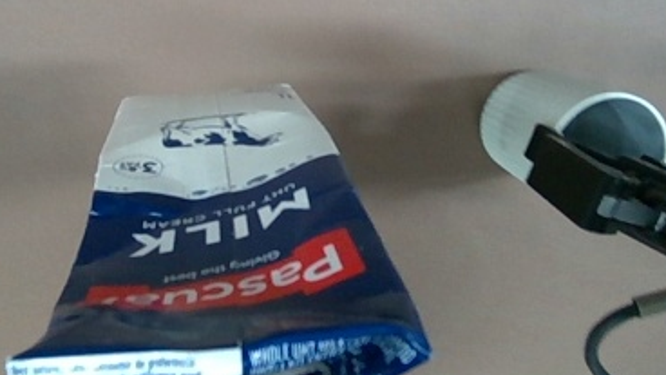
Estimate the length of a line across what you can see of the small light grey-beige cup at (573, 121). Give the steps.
Real span ≈ 11.1 cm
Opposite edges: (482, 128), (662, 116)
Span in pixels = √((662 - 482)² + (128 - 116)²) = 180 px
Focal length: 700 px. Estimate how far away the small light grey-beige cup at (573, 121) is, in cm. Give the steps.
Depth = focal length · real span / span in pixels = 700 · 11.1 / 180 = 43.2 cm
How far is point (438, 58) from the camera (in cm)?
48.1
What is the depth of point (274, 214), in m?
0.151
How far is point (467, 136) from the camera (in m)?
0.498
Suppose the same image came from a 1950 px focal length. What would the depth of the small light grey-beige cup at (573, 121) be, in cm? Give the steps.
Depth = focal length · real span / span in pixels = 1950 · 11.1 / 180 = 120.2 cm
